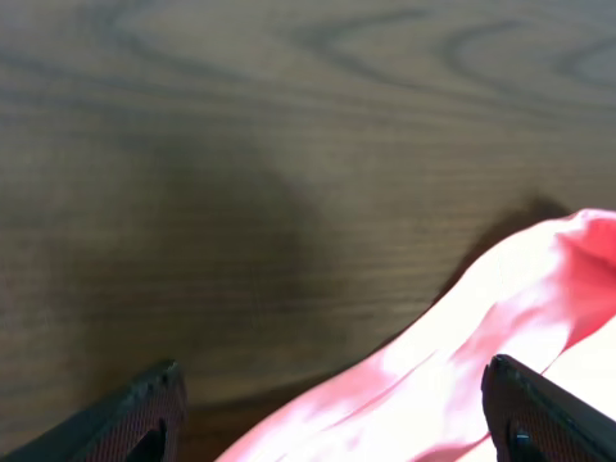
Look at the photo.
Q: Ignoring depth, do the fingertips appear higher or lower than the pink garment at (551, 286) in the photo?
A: lower
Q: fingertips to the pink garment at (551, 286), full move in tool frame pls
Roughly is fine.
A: 12 cm to the right; 5 cm down; 12 cm forward
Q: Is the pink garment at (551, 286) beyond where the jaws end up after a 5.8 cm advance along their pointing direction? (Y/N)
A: Y
